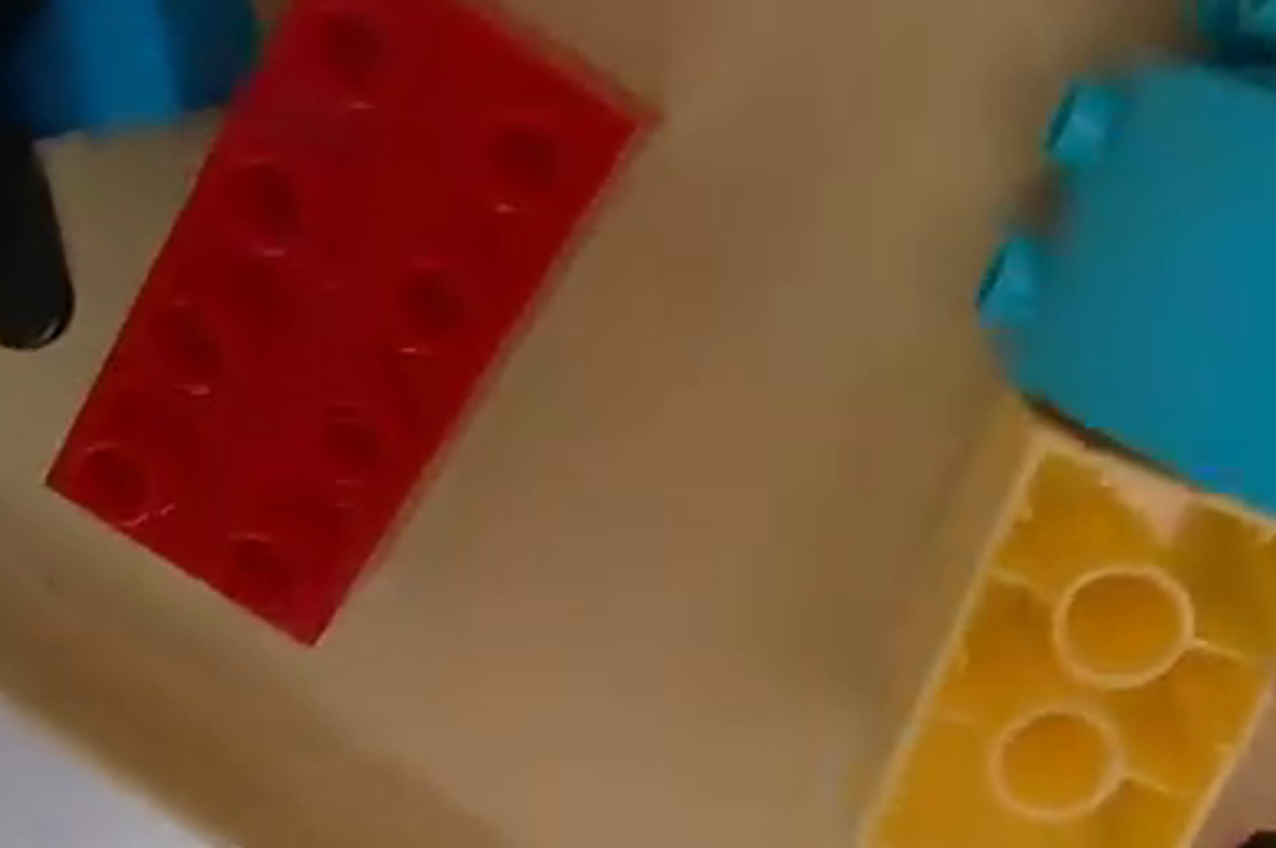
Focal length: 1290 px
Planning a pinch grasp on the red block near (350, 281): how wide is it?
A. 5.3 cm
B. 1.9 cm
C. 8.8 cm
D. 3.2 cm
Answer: D. 3.2 cm
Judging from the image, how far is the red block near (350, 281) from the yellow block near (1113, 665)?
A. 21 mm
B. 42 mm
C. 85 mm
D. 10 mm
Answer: C. 85 mm
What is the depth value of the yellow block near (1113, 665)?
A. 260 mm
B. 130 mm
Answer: B. 130 mm
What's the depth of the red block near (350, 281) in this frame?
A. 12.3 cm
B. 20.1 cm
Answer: A. 12.3 cm
